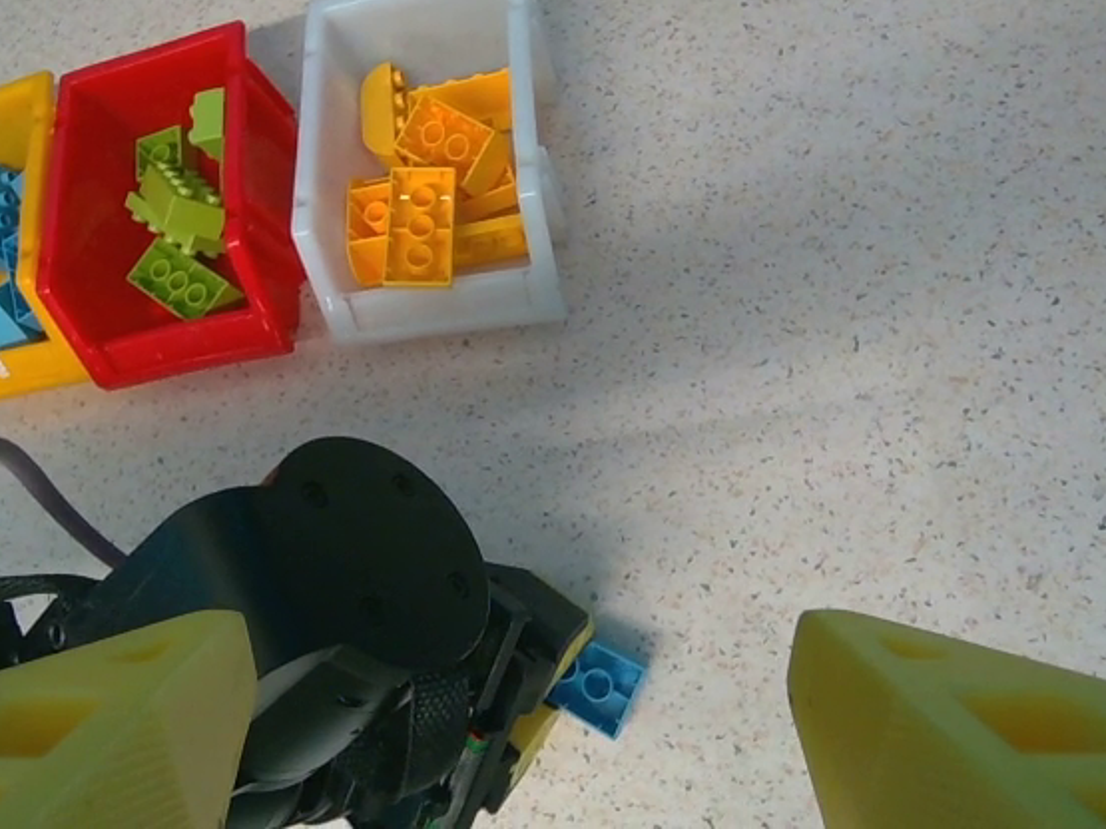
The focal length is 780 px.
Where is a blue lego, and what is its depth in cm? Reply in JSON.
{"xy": [598, 688], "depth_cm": 32.9}
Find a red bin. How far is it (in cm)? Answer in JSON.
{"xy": [130, 341], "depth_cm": 41.7}
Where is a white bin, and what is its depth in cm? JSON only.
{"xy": [467, 20], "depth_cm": 41.9}
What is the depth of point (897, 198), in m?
0.38
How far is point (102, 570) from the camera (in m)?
0.43
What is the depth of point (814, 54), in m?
0.42
